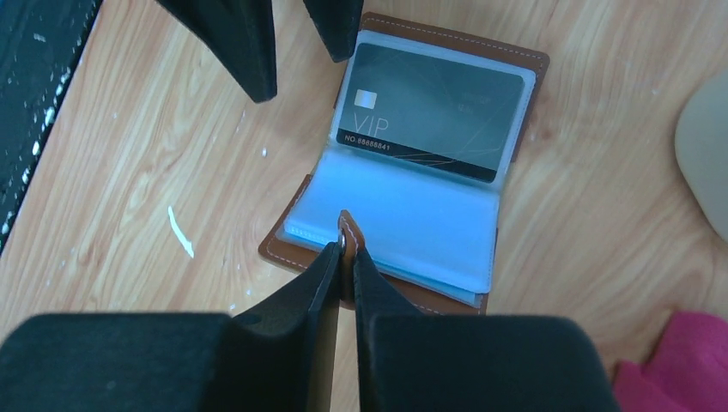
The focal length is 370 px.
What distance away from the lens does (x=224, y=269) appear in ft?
0.732

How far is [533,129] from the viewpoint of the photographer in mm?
197

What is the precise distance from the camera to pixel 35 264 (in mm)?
242

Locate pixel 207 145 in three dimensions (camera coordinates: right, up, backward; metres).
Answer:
(-0.093, 0.036, -0.224)

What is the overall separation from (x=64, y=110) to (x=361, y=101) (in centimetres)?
19.8

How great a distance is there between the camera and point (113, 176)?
0.233 metres

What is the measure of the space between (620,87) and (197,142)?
239 mm

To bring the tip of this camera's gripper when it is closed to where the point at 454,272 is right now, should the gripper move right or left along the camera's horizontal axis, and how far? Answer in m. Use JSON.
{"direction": "right", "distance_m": 0.045}

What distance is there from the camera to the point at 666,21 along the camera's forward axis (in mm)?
187

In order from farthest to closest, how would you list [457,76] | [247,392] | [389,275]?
[457,76] → [389,275] → [247,392]

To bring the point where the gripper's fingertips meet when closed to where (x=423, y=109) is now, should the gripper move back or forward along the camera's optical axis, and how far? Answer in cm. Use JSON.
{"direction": "forward", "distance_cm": 3.5}

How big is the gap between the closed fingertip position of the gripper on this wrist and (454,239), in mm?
48

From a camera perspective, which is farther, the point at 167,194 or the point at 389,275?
the point at 167,194

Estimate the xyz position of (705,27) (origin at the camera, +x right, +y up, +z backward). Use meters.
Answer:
(0.173, 0.089, -0.185)

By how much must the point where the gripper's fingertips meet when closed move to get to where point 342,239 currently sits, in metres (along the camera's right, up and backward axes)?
(-0.001, 0.006, 0.005)

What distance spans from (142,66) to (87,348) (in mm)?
248

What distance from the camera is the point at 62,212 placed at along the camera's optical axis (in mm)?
238

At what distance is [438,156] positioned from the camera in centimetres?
18.3

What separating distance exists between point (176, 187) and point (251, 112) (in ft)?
0.216

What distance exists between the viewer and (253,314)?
0.261ft

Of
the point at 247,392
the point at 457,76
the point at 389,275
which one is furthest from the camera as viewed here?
the point at 457,76

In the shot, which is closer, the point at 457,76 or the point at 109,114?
the point at 457,76

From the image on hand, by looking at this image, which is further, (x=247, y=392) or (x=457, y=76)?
(x=457, y=76)

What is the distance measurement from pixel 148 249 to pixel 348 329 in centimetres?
13.5

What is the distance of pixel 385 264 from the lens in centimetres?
15.3

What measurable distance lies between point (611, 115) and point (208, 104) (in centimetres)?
22.7

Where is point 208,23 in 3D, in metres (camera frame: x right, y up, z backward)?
(-0.052, 0.061, -0.125)
